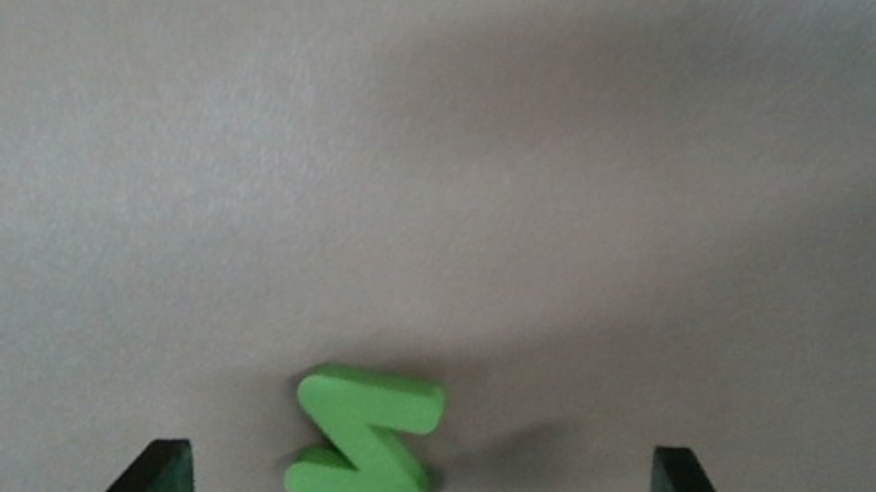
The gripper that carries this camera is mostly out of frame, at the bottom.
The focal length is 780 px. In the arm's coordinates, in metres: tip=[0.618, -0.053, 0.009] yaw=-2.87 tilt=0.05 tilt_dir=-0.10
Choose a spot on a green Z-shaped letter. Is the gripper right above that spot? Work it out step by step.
Green Z-shaped letter: at (360, 442)
Going straight down, the gripper lands at: (430, 457)
Offset right in the picture ≈ -0.014 m
Offset up in the picture ≈ 0.006 m
Picture right, in the arm's axes = (cos(yaw), sin(yaw)) = (cos(-2.87), sin(-2.87)) = (-0.963, -0.268)
Picture up, in the arm's axes = (-sin(yaw), cos(yaw)) = (0.268, -0.963)
Move = offset right × picture right + offset up × picture up = -0.014 × (-0.963, -0.268) + 0.006 × (0.268, -0.963) = (0.015, -0.002) m
Target = tip + move = (0.618, -0.053) + (0.015, -0.002) = (0.633, -0.055) m
Distance to move = √(0.015² + (-0.002)²) = 0.015 m
Lined up (within 0.02 m)? 0.015 < 0.02, so yes
